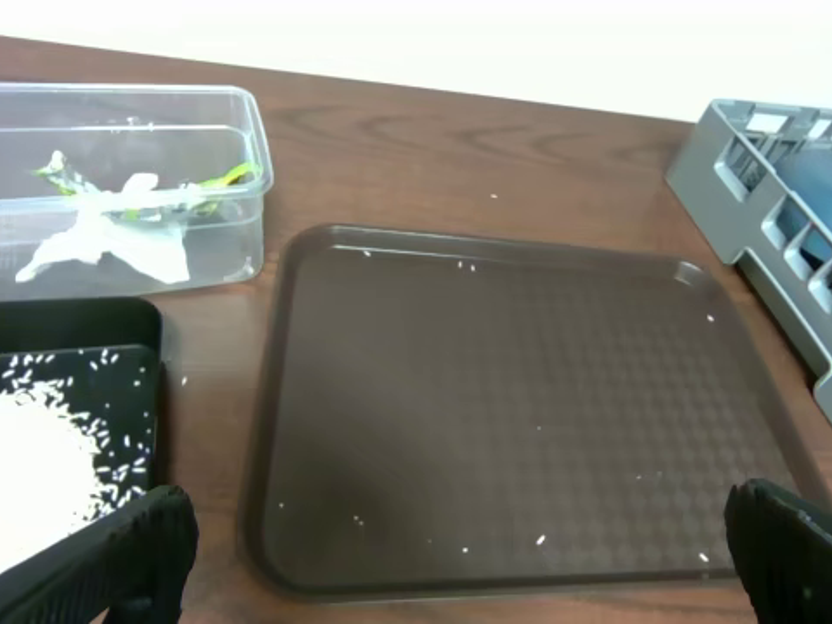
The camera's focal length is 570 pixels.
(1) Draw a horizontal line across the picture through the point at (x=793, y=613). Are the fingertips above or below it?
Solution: above
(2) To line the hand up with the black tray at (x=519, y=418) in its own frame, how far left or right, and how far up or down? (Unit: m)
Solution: 0.041 m to the right, 0.179 m down
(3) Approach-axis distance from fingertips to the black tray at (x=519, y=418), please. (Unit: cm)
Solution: 26.7 cm
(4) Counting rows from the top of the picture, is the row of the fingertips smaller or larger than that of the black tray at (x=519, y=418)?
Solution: larger
